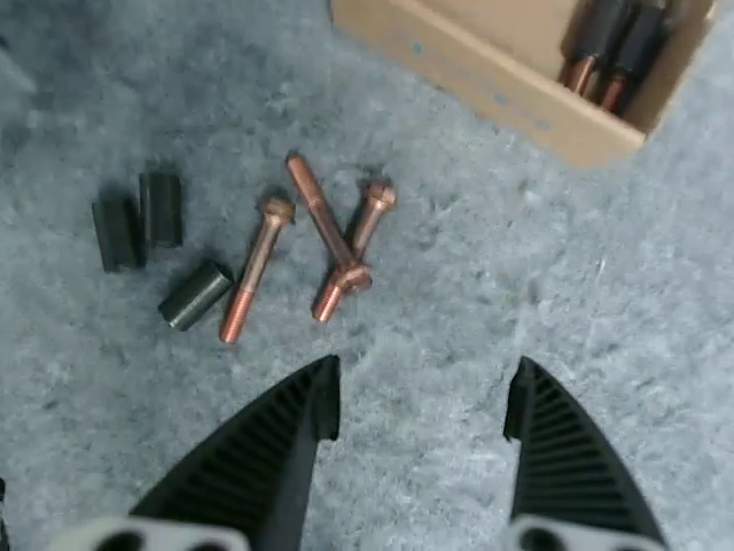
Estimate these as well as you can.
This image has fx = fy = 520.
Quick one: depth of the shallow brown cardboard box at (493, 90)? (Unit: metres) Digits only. 0.239
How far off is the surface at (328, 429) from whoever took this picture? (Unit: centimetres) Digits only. 12.0
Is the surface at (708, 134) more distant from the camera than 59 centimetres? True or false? False
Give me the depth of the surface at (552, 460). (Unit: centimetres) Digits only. 9.2
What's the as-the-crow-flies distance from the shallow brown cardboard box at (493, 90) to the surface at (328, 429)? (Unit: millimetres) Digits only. 181
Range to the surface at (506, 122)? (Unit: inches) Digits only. 10.3
